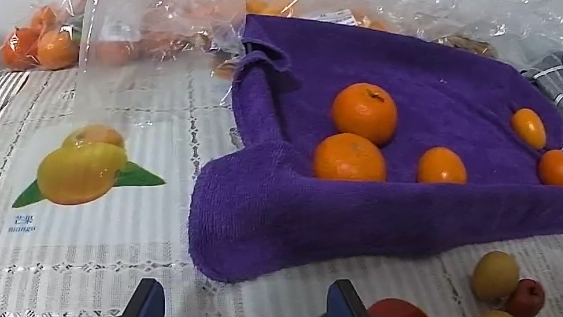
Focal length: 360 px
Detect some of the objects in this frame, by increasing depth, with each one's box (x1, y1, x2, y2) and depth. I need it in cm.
1. yellow-green round fruit: [471, 250, 520, 302], 14.3 cm
2. orange fruit: [313, 133, 386, 182], 16.9 cm
3. orange fruit: [417, 147, 467, 184], 17.8 cm
4. yellow-green round fruit: [37, 142, 127, 205], 18.7 cm
5. orange fruit: [331, 83, 398, 146], 19.8 cm
6. yellow-green round fruit: [62, 124, 125, 149], 21.1 cm
7. orange fruit: [511, 108, 546, 150], 24.4 cm
8. orange fruit: [37, 29, 79, 70], 25.3 cm
9. orange fruit: [29, 6, 58, 35], 25.5 cm

